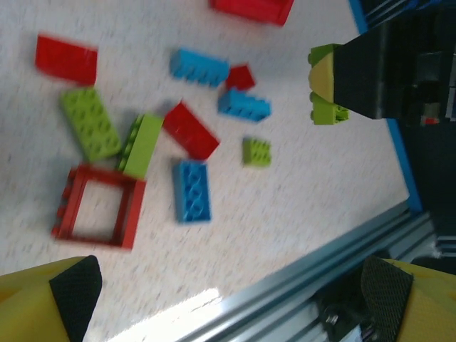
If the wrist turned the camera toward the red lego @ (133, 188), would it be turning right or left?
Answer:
Left.
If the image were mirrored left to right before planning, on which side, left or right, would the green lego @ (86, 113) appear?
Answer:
Right.
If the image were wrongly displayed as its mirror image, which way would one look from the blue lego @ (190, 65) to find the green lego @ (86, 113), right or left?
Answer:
Right.
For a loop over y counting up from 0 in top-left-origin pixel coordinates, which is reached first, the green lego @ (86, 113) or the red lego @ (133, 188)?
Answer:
The green lego.
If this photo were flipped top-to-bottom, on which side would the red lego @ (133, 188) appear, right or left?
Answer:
Left.
